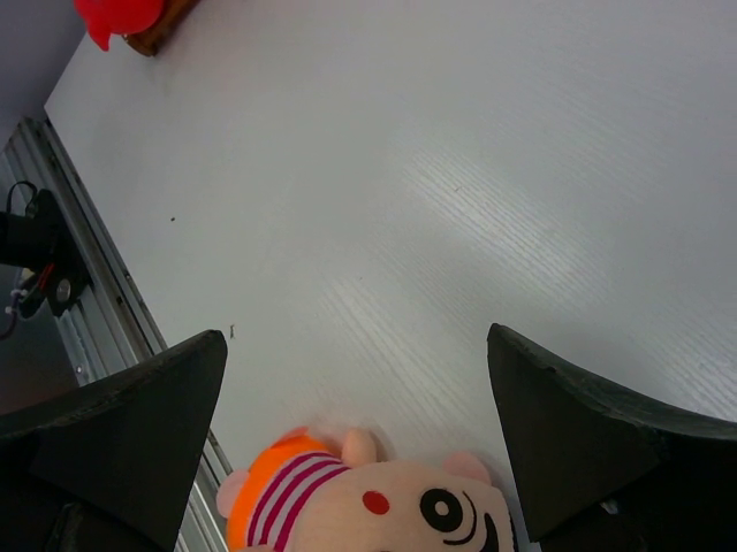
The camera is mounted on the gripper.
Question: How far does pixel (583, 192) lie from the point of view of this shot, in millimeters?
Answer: approximately 272 mm

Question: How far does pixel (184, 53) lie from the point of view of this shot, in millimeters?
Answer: approximately 520 mm

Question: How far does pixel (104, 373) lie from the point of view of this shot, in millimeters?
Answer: approximately 485 mm

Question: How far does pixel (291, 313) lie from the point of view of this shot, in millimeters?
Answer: approximately 370 mm

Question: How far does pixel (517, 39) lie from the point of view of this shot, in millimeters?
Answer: approximately 312 mm

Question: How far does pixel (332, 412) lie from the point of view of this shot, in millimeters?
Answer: approximately 334 mm

